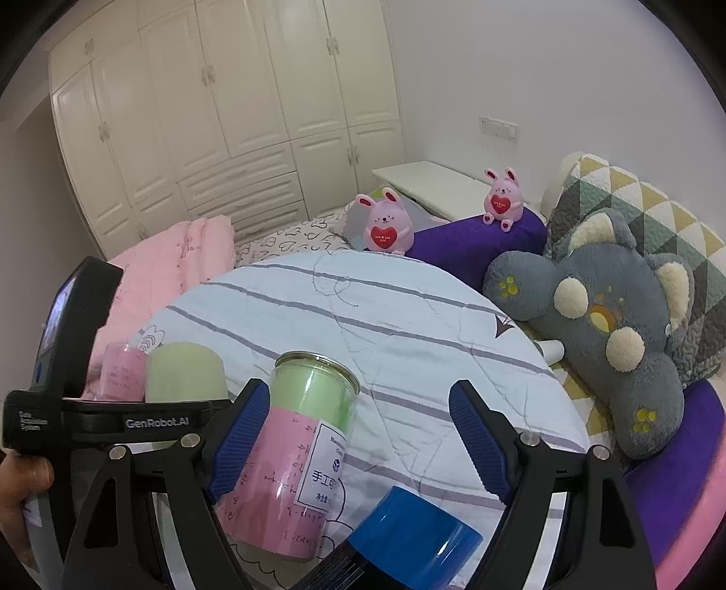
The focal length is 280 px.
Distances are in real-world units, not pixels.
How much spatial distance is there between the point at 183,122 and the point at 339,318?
1825 millimetres

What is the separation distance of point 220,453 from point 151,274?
1.107m

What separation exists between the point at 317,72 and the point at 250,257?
1.272 meters

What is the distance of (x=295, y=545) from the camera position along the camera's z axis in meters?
0.106

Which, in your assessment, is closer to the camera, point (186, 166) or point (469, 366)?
point (469, 366)

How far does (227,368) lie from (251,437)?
19.8 centimetres

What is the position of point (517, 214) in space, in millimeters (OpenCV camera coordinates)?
(431, -262, 641)

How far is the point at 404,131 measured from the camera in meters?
1.680

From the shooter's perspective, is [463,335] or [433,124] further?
[433,124]

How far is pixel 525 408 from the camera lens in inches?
7.41

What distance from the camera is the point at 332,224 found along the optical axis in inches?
56.43

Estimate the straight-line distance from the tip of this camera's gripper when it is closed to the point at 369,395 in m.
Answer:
0.102

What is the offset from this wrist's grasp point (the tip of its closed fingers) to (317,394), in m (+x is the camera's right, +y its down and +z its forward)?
(-0.026, 0.016, 0.040)

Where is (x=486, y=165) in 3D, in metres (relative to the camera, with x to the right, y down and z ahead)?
(0.624, -0.708, 1.124)

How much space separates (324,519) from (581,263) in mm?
687

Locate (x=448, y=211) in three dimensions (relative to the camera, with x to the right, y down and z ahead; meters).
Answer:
(0.349, -0.385, 0.997)

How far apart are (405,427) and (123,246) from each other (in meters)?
2.229

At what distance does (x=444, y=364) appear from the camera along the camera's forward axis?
23.4cm

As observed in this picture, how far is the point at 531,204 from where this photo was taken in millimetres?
947

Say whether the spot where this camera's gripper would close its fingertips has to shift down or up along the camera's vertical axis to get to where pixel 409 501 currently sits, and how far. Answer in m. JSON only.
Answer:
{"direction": "down", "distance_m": 0.058}

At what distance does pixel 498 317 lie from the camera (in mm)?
264

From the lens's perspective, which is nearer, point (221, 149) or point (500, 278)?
point (500, 278)

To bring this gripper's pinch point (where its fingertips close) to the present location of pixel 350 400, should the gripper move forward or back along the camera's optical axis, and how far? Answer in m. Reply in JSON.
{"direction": "forward", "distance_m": 0.057}

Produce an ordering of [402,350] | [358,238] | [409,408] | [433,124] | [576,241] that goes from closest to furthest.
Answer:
[409,408]
[402,350]
[576,241]
[358,238]
[433,124]

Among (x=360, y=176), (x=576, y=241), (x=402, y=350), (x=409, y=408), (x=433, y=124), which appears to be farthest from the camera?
(x=360, y=176)

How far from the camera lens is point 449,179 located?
1.287 metres

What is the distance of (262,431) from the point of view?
149 millimetres
